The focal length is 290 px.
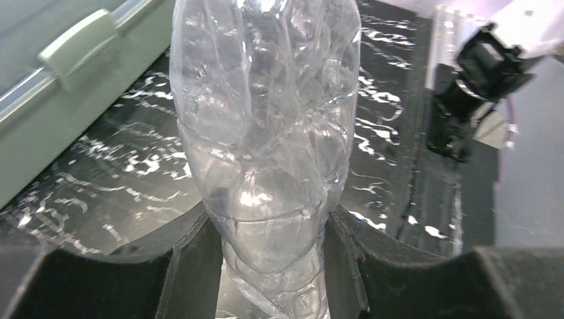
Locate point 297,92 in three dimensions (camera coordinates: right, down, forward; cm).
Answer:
(0.6, -1.9, 7.7)

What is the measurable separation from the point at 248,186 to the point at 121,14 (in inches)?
14.53

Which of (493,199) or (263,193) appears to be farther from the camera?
(493,199)

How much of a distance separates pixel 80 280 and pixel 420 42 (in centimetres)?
66.7

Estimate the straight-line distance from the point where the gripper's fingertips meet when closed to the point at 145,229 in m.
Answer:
0.25

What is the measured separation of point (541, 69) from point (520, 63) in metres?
0.34

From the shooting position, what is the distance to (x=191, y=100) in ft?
0.25

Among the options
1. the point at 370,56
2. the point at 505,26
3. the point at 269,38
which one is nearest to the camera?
the point at 269,38

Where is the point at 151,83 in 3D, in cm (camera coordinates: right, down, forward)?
(-19.5, -12.3, 44.5)

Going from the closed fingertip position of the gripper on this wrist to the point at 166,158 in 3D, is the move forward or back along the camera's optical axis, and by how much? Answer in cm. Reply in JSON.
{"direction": "forward", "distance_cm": 23.9}

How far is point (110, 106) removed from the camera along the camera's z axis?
1.370 feet

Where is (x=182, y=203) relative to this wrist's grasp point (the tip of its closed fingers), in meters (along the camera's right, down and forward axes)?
(-0.116, 0.034, 0.213)

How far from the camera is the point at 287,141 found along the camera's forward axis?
0.08 metres

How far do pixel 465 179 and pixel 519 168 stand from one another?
0.10 m

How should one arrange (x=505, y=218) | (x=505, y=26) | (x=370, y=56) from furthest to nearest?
(x=370, y=56)
(x=505, y=218)
(x=505, y=26)

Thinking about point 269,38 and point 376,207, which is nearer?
point 269,38

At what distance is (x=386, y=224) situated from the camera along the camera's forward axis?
0.38 m

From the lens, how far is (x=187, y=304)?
0.254ft

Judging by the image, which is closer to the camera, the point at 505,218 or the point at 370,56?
the point at 505,218

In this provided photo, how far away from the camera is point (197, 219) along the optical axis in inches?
3.96

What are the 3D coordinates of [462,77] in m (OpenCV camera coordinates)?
(0.273, -0.125, 0.418)

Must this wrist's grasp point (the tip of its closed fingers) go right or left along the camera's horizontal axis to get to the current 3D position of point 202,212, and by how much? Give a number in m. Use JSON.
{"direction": "left", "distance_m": 0.025}

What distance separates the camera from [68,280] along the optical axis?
0.125 feet

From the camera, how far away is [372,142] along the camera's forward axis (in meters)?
0.44

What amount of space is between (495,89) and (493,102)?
42 millimetres

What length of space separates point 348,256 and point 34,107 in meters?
0.36

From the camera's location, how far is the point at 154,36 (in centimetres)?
42.3
